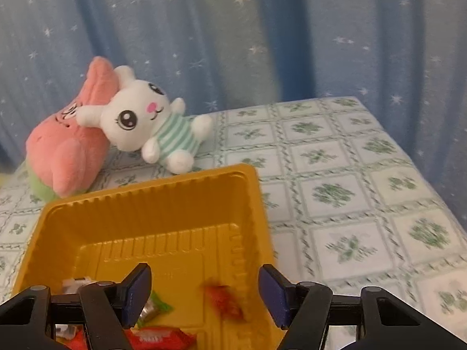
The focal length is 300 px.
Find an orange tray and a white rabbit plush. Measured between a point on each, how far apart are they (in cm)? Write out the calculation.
Orange tray: pixel (197, 227), depth ≈ 36.0 cm
White rabbit plush: pixel (139, 118), depth ≈ 40.9 cm
Offset across the image ≈ 17.0 cm
Depth offset = 40.9 − 36.0 = 4.9 cm
Total distance = √(offset across the image² + depth offset²) = √(17.0² + 4.9²) = 17.7 cm
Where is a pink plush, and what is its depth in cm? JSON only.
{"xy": [65, 153], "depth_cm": 39.4}
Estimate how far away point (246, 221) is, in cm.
30.9
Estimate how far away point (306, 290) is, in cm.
9.1
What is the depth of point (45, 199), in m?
0.44
